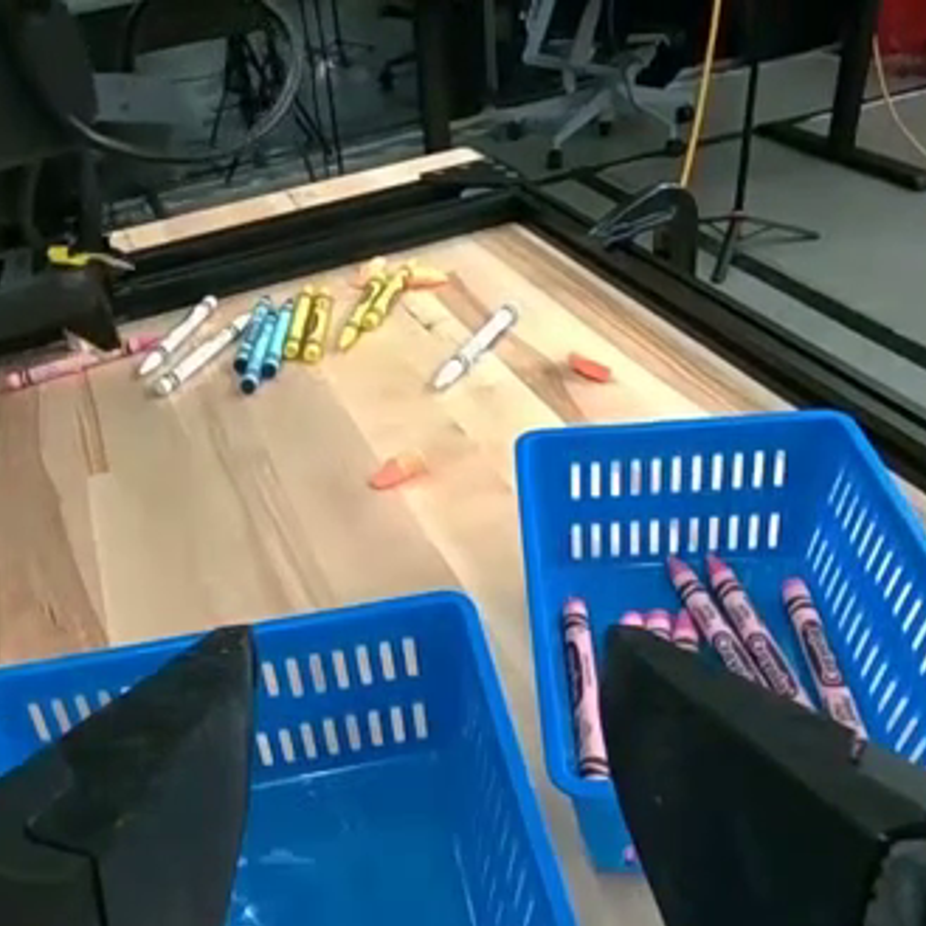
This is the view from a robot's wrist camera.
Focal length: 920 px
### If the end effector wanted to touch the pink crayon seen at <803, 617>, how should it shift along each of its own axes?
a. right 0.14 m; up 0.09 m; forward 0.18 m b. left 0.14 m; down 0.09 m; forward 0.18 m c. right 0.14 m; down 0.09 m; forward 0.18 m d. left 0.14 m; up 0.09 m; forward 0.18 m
c.

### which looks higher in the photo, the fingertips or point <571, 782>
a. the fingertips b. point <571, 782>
a.

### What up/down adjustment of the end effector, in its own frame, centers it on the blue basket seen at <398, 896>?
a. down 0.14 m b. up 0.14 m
a.

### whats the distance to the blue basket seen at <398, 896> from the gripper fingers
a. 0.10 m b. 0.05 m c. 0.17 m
c.

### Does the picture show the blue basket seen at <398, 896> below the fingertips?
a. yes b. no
a.

